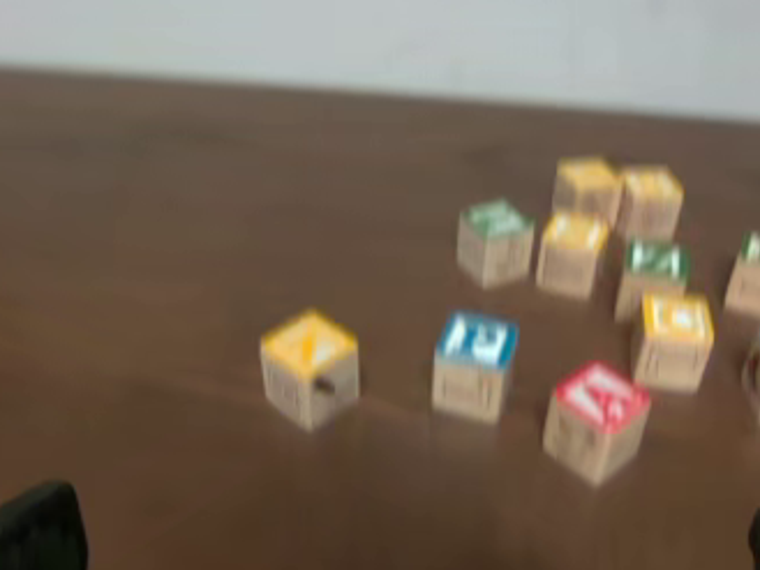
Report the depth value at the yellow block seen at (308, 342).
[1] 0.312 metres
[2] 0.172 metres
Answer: 1
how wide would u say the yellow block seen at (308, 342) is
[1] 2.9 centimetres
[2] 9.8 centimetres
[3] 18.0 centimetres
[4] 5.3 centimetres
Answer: 1
